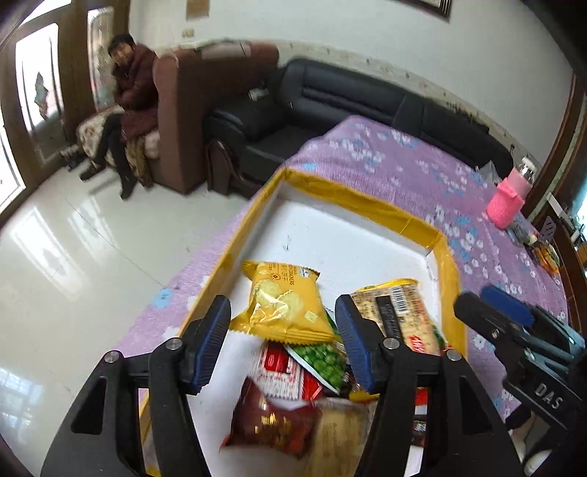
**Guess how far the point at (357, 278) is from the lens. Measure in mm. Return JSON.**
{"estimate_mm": 215}

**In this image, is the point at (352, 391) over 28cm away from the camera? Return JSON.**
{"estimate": false}

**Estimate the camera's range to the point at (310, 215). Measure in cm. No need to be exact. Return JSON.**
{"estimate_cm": 26}

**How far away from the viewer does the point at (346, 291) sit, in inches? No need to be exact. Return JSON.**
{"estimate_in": 8}

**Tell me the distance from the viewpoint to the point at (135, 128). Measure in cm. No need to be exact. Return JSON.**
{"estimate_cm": 106}

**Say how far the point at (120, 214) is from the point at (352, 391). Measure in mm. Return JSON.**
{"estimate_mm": 1588}

